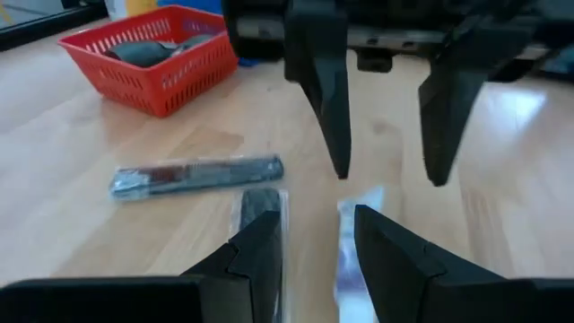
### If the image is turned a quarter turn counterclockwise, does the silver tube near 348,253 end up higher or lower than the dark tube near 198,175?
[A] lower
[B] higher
B

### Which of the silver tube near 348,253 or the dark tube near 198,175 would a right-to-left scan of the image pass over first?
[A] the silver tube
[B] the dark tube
A

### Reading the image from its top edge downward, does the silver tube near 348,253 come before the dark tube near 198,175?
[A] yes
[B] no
B

